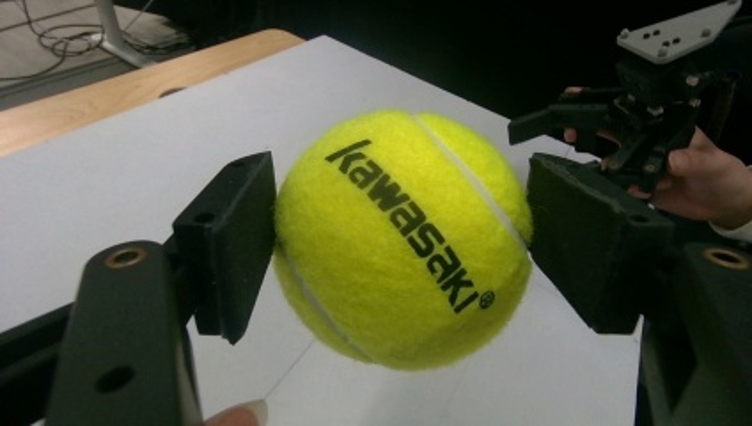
The width of the ball is 6.5 cm.
The picture puts the ball at a depth of 8.7 cm.
